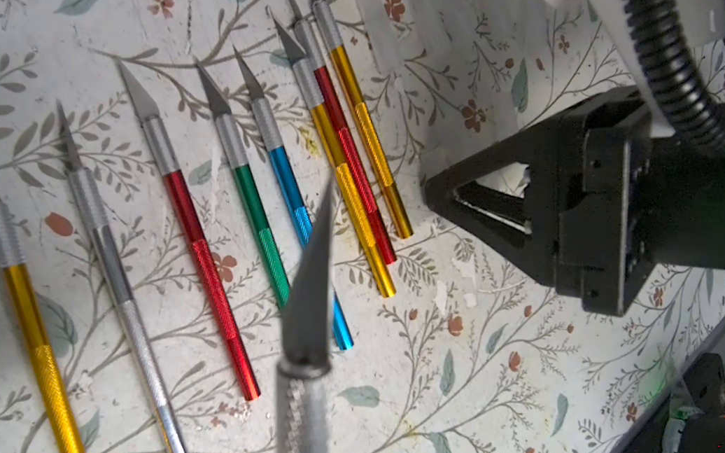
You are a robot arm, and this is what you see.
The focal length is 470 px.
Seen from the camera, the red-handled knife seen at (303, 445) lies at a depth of six centimetres.
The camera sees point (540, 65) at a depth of thirty-four centimetres.
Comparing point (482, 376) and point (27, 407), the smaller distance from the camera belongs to point (27, 407).
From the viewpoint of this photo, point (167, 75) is nineteen centimetres away.
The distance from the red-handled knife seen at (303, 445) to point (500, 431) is twenty-six centimetres.
